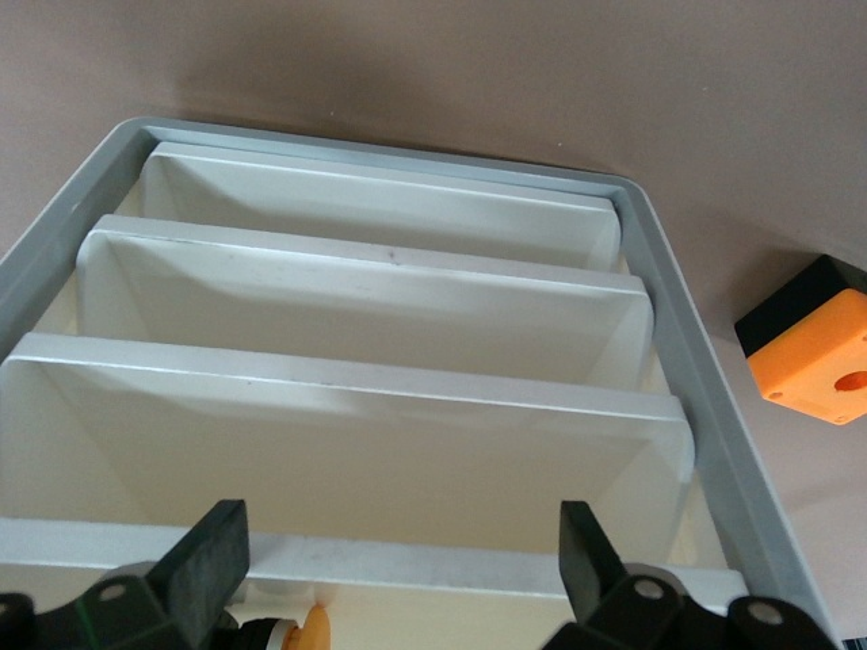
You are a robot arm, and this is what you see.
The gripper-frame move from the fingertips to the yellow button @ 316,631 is 3 cm to the left, 3 cm down and 0 cm back.
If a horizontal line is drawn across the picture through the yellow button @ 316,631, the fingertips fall above it.
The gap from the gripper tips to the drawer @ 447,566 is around 2 cm.
